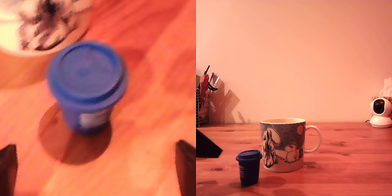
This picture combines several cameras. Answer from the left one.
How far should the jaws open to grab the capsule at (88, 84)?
35 millimetres
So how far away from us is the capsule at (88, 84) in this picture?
167 millimetres
